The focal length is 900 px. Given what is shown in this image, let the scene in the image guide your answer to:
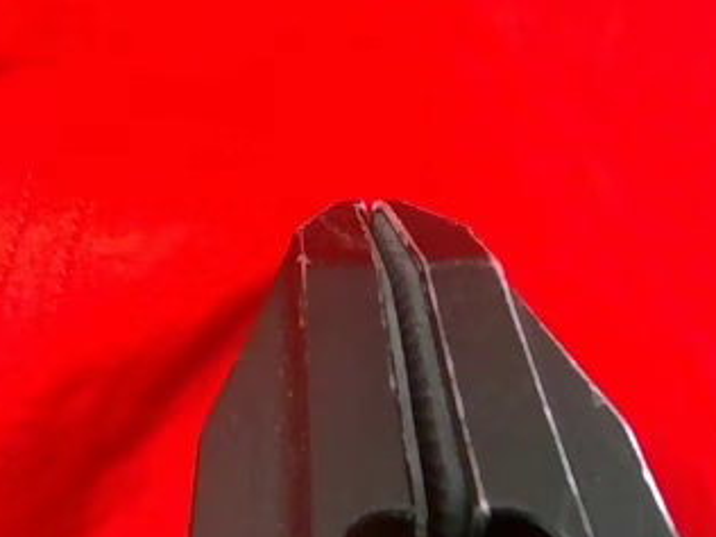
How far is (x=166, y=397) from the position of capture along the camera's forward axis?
8.9cm

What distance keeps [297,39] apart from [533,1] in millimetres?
28

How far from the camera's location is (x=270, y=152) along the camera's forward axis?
0.098 meters

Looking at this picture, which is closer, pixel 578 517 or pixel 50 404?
pixel 578 517

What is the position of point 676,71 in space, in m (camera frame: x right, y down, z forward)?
(0.037, -0.023, 0.106)

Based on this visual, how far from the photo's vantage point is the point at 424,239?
0.082m

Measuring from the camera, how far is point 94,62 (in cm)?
9.3

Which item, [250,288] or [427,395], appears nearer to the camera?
[427,395]

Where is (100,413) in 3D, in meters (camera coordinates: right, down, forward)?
(-0.025, 0.014, 0.087)

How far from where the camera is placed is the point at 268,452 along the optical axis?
0.212 ft

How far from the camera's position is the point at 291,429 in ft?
0.211

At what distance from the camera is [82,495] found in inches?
3.38

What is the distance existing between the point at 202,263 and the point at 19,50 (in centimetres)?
3.1

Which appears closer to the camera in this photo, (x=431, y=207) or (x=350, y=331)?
(x=350, y=331)

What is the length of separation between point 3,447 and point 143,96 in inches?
1.52

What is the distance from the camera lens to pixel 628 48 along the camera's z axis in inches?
4.16

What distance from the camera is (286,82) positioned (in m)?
0.098

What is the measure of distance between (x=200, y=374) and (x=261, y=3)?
0.135 feet

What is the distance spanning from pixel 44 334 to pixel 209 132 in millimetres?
28

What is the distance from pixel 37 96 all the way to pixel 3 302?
0.023 m

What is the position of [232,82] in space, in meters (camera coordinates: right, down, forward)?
(-0.014, -0.021, 0.097)
